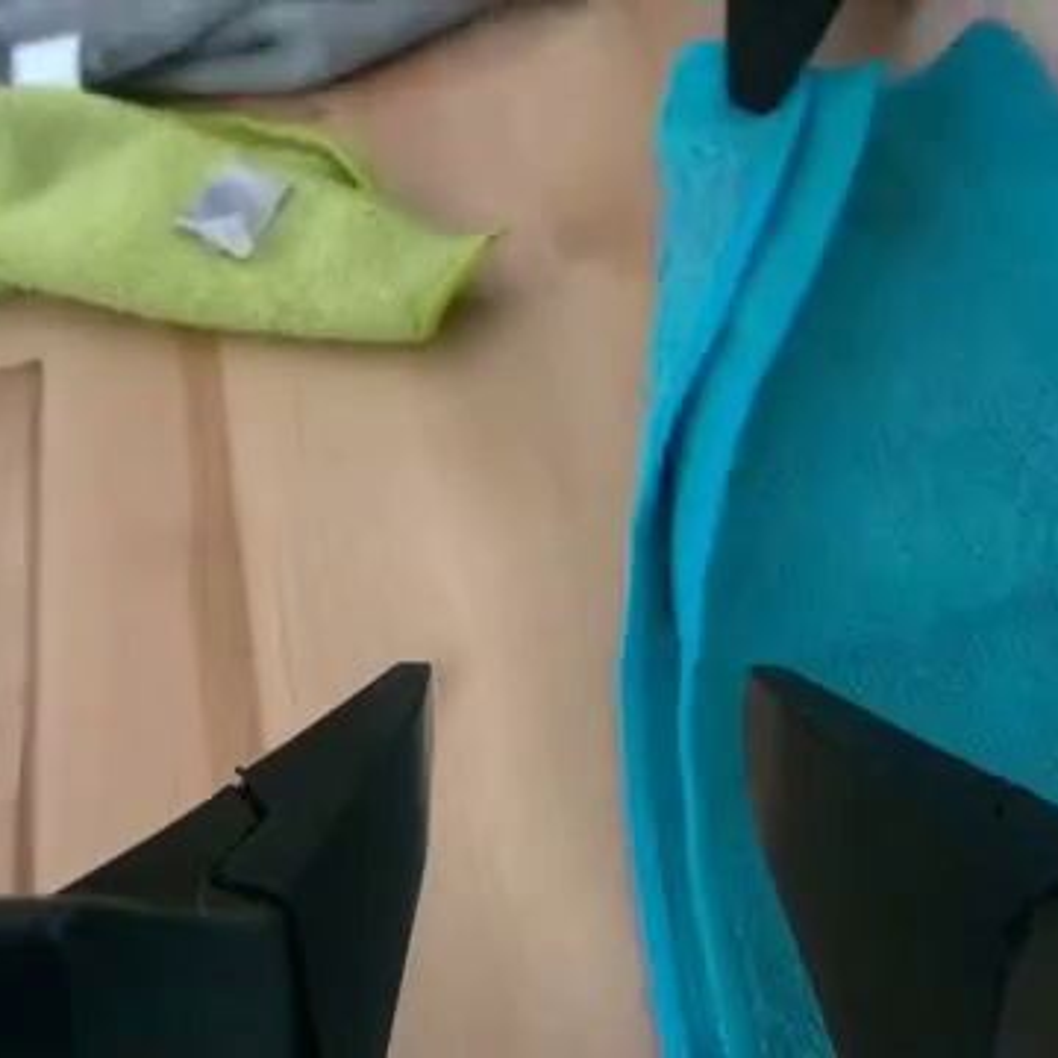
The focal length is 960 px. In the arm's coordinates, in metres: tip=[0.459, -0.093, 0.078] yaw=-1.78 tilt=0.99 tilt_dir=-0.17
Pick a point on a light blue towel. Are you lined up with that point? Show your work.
Light blue towel: pixel (1000, 512)
Spot straight below the gripper: (590, 876)
Gap right in the image ≈ 0.085 m
Gap up in the image ≈ 0.066 m
Image right, in the arm's axes = (cos(yaw), sin(yaw)) = (cos(-1.78), sin(-1.78)) = (-0.208, -0.978)
Image up, in the arm's axes = (-sin(yaw), cos(yaw)) = (0.978, -0.208)
Move = gap right × image right + gap up × image up = 0.085 × (-0.208, -0.978) + 0.066 × (0.978, -0.208) = (0.047, -0.097) m
New position = tip + move = (0.459, -0.093) + (0.047, -0.097) = (0.506, -0.190) m
Length of the move = √(0.047² + (-0.097)²) = 0.108 m
Lined up (within 0.02 m)? 0.108 ≥ 0.02, so no
